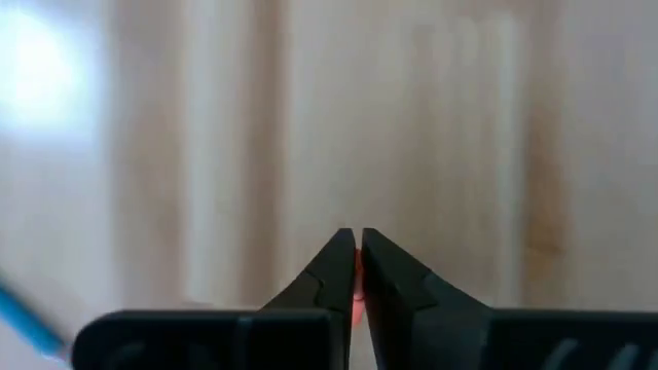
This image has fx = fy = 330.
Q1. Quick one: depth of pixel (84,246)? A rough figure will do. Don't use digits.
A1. one hundred sixty-one millimetres

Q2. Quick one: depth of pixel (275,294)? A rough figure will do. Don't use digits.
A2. one hundred forty-two millimetres

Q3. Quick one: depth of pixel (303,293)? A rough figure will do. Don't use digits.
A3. sixty-four millimetres

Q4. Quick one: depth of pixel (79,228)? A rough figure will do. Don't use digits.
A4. one hundred sixty-two millimetres

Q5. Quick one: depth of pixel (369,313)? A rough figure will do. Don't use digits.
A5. eighty-eight millimetres

